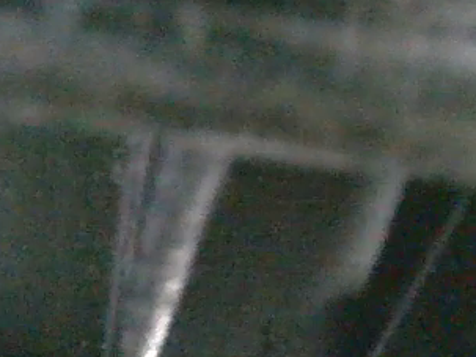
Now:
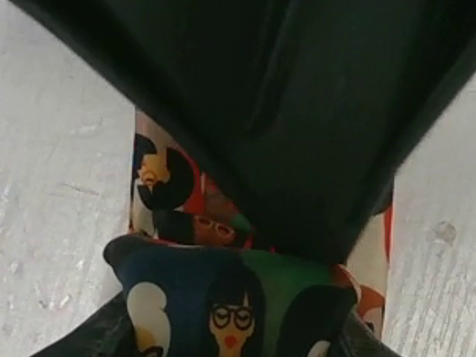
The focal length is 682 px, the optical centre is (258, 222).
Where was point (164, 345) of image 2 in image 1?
moved
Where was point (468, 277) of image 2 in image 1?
out of view
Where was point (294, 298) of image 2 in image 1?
moved
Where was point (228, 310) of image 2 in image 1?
out of view
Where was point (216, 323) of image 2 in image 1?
out of view
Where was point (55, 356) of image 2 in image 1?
on the gripper
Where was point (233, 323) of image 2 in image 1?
out of view
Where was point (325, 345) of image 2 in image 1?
on the gripper
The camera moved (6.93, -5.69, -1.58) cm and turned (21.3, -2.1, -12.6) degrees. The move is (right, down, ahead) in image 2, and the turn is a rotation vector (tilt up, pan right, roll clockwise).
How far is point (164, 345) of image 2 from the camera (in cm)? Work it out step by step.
In image 1: it moved, so can't triangulate
Depth by eye ≈ 11.2 cm
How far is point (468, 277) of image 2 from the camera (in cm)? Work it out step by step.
In image 1: out of view, so can't triangulate
Depth by eye ≈ 16.1 cm
